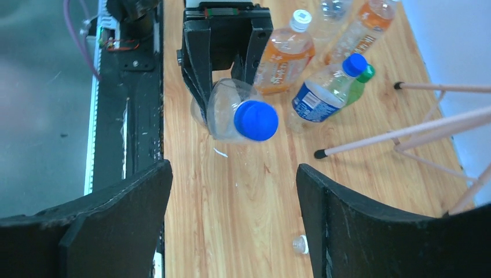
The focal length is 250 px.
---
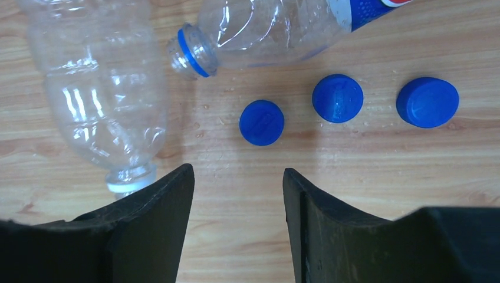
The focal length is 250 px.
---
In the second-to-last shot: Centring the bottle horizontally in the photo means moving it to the left.
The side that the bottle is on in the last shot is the left.
